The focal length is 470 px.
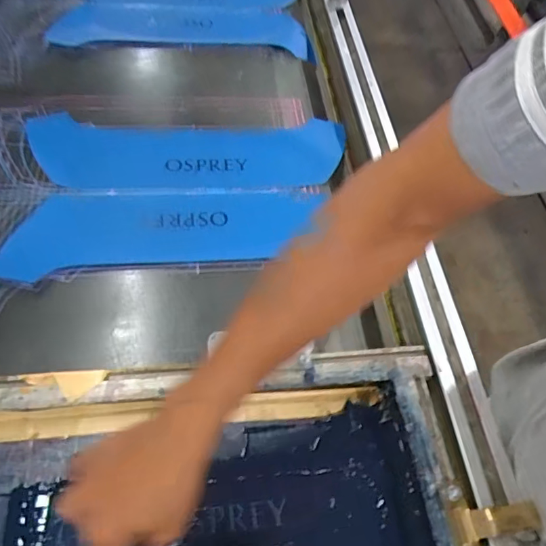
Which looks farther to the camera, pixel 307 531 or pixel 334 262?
pixel 307 531

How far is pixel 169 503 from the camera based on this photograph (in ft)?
1.137

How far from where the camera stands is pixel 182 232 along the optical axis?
25.79 inches

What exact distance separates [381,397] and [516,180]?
348 mm

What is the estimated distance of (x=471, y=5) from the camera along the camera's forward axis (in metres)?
2.240

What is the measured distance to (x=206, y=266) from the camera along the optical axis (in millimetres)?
632

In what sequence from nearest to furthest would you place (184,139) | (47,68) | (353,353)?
(353,353)
(184,139)
(47,68)

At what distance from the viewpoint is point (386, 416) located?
1.806ft

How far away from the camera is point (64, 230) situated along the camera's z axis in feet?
2.042

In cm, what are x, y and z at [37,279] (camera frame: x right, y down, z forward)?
(-29.1, 0.8, 58.5)

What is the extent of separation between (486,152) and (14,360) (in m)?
0.530

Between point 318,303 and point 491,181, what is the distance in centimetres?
13.9

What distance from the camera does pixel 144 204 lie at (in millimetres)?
667

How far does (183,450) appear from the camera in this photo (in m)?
0.350

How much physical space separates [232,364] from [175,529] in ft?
0.422

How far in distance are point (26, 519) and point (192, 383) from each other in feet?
0.868

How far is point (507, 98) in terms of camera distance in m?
0.256

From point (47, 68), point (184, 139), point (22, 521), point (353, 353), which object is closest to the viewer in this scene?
point (22, 521)

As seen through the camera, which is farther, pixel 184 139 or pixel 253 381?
pixel 184 139

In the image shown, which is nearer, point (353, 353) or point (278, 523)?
point (278, 523)

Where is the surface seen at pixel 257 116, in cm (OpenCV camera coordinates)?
(-2.7, -27.7, 83.7)

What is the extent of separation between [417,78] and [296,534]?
1753 millimetres

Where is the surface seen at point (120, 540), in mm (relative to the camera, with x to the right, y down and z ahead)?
(-109, 192, 341)
